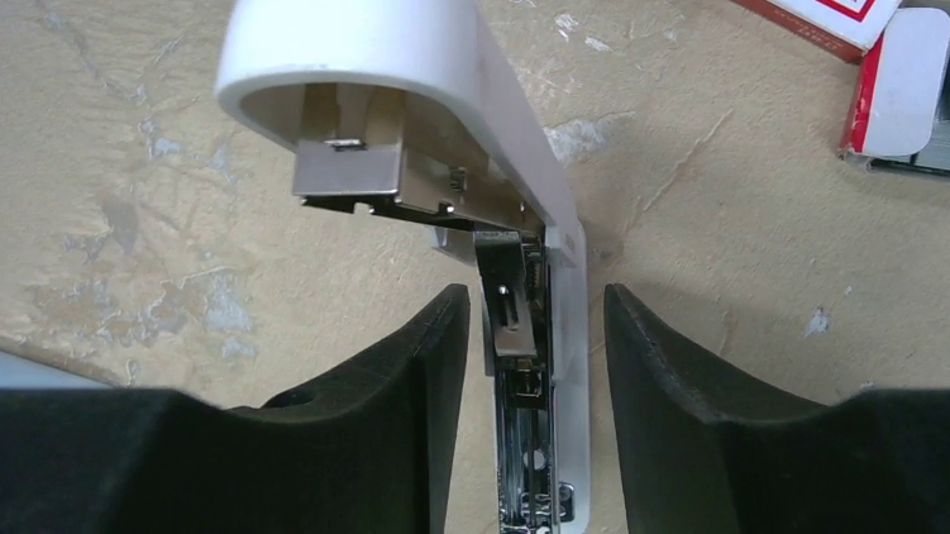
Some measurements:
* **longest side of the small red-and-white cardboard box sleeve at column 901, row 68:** 1.3 inches
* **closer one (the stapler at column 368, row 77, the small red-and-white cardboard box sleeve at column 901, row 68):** the stapler
